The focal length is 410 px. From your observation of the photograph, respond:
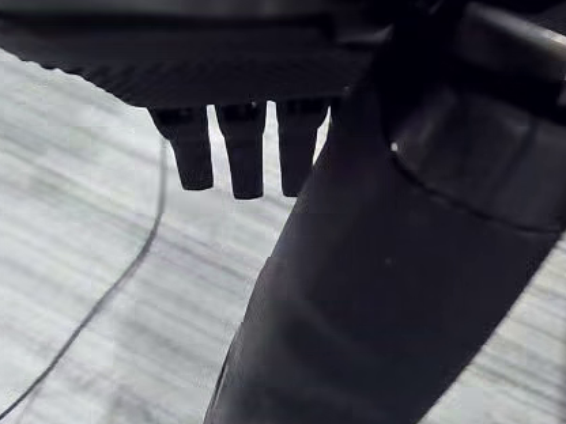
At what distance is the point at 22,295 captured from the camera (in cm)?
60.3

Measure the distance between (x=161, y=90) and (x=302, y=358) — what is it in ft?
0.194

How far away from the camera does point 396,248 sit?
0.200ft

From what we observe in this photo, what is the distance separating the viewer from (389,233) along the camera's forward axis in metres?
0.061

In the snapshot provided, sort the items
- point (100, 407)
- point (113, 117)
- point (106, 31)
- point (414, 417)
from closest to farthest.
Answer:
point (106, 31) < point (414, 417) < point (100, 407) < point (113, 117)

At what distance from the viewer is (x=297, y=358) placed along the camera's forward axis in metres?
0.080

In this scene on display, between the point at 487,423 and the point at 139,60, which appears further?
the point at 487,423

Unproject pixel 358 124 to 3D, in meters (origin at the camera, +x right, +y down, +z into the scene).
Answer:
(0.012, -0.013, 0.062)

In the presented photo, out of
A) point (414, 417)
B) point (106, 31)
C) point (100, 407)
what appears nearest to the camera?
point (106, 31)

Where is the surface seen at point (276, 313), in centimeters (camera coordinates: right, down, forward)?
(-0.1, 2.0, 8.0)

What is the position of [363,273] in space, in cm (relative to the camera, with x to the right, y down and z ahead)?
(1.3, 1.0, 6.6)

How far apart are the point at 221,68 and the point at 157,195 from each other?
669 mm

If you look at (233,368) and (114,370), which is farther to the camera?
(114,370)

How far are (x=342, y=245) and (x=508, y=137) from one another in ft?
0.095

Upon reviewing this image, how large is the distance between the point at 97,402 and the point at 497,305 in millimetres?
612

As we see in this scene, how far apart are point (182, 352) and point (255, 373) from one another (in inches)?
21.63

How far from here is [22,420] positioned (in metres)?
0.531

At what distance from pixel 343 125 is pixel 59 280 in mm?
663

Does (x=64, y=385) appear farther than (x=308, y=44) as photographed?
Yes

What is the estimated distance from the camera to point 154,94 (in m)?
0.082

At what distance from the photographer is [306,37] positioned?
0.062 meters

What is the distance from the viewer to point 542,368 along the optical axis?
2.146 feet

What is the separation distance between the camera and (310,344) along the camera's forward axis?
7.7 centimetres
